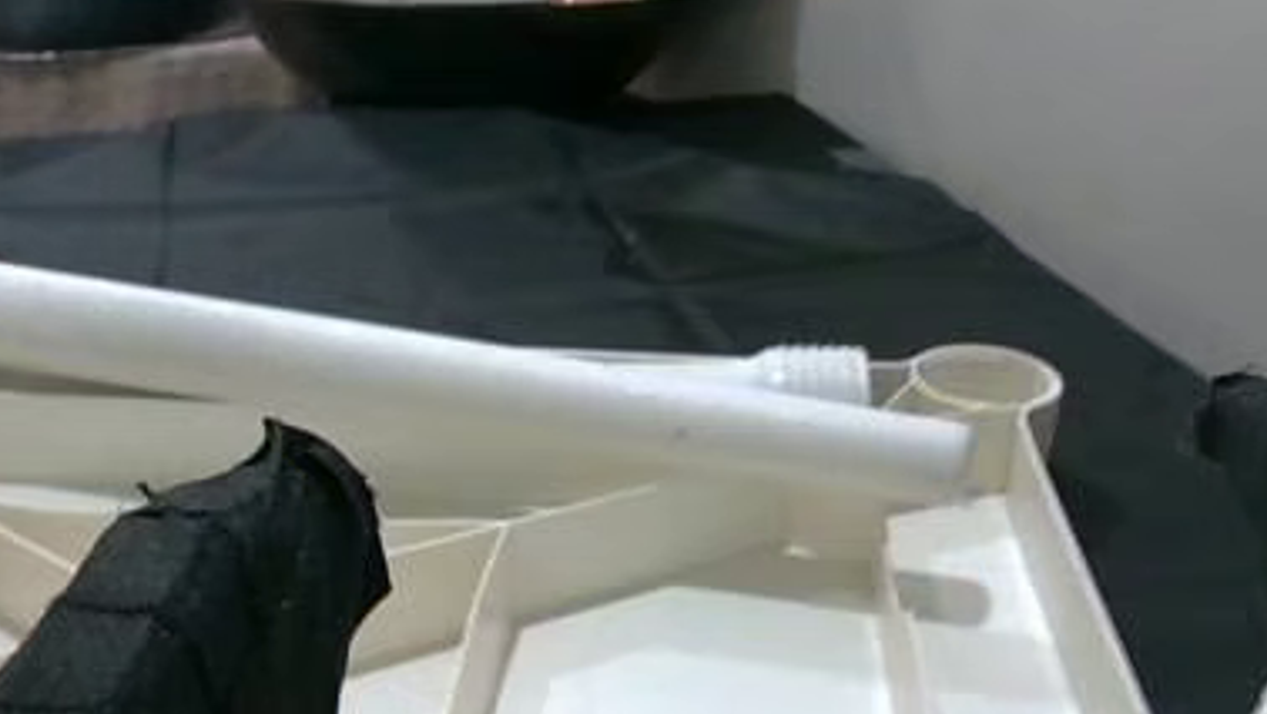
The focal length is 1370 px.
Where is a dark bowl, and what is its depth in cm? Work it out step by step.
Pixel: (370, 48)
Edge pixels: (250, 17), (643, 68)
Size in pixels = sqrt((643 - 250)^2 + (68 - 17)^2) = 396 px
Physical size: about 26.7 cm
Depth = focal length * physical size / size in pixels = 1370 * 26.7 / 396 = 92.4 cm
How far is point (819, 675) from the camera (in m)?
0.39
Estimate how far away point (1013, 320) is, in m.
0.64
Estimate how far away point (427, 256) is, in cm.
69.5
